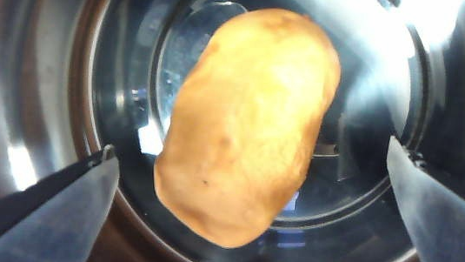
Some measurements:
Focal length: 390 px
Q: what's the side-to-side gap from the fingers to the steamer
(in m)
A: left 0.085
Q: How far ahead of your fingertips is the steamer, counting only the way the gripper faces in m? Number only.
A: 0.042
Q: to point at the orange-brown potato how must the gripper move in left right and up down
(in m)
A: left 0.002, up 0.014
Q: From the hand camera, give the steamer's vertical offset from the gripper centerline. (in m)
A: up 0.026
